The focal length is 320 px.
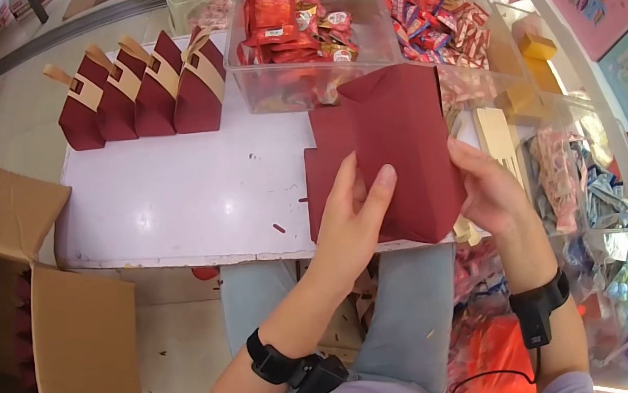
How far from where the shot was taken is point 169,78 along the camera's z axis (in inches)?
18.78

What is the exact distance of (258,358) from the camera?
28.3 centimetres

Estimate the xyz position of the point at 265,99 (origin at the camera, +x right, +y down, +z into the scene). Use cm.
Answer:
(-8.5, -16.3, 53.0)

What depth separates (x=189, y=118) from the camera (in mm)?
515

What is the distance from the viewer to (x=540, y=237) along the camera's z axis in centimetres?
28.3

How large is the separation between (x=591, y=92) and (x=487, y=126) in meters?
0.380

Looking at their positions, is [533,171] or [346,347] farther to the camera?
[346,347]

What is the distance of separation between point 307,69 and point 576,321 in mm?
537

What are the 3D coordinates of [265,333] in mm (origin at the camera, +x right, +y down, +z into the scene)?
(-48, 130, 287)

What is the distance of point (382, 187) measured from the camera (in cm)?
27.4

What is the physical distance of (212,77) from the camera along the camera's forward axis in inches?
20.27

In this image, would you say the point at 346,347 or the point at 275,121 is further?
the point at 346,347

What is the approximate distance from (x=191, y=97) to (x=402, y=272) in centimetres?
47.1

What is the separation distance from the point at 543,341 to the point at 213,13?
44.33 inches

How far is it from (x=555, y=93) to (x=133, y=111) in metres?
0.890

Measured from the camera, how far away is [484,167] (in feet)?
1.008

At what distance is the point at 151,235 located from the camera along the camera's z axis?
483 millimetres

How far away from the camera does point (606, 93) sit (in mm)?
508

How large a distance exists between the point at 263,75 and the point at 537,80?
1.983 ft

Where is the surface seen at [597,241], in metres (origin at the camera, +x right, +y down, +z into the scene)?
(0.759, 0.123, 0.616)

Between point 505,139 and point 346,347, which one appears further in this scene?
point 346,347
